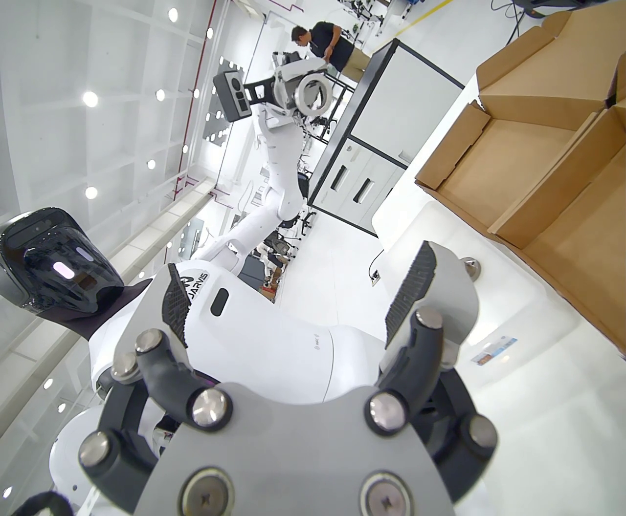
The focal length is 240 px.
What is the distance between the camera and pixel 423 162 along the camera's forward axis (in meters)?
0.724

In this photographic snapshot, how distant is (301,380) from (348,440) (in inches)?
17.22

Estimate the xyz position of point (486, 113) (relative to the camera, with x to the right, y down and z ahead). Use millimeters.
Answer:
(447, -329, 520)

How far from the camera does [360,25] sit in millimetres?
4934

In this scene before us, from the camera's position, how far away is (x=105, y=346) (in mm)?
382

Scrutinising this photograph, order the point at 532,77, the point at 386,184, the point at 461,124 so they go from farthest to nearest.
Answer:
the point at 386,184 > the point at 461,124 > the point at 532,77

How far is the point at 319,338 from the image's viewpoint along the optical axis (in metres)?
0.514

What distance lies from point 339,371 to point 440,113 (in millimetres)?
1047

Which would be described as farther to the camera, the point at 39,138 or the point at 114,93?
the point at 114,93

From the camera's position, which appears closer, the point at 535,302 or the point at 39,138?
the point at 535,302

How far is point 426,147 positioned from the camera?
74.3cm

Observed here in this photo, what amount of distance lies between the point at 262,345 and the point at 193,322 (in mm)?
131

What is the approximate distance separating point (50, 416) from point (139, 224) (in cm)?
437.7

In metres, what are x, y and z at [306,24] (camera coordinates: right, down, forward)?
(0.187, -5.645, 5.524)

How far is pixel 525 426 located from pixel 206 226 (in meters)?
7.116

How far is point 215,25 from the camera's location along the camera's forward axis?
5.648 m

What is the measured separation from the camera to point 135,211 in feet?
18.815

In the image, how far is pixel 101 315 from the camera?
450 millimetres

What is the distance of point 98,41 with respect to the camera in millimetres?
3479

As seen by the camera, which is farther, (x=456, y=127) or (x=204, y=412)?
(x=456, y=127)

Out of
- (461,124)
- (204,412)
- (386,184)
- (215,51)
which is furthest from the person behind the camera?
(215,51)

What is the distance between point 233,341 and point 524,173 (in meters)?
0.612

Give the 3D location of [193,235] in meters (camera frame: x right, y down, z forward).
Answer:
(-3.017, -0.439, 6.642)
